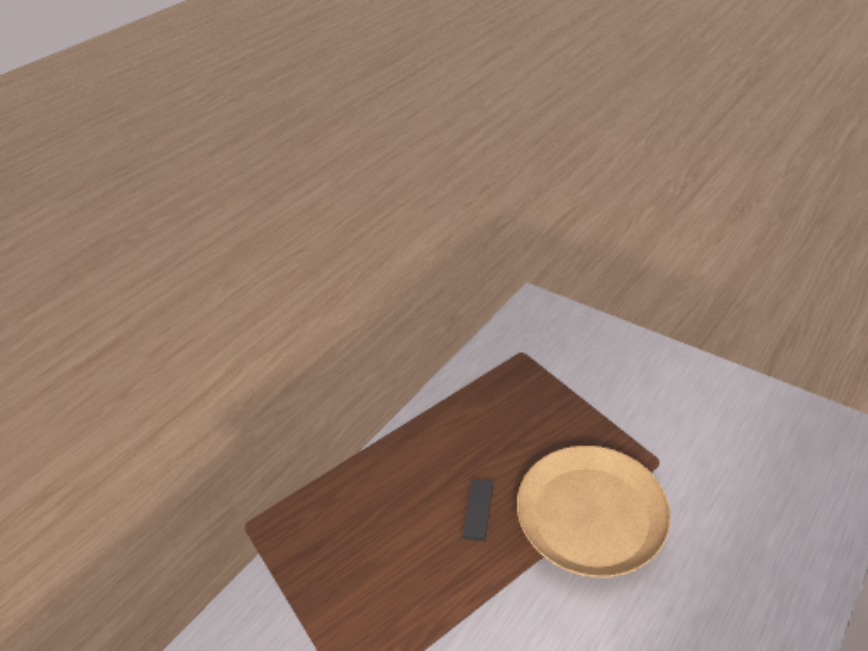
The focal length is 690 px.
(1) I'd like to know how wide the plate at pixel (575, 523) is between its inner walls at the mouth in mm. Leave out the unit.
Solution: 208
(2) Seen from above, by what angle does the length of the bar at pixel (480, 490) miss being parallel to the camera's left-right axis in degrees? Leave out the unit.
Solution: 79
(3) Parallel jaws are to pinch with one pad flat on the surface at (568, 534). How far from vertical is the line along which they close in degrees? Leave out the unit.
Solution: 0
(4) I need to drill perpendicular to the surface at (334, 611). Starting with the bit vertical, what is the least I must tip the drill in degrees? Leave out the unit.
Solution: 0
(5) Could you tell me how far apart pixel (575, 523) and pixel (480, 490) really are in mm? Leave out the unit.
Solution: 144
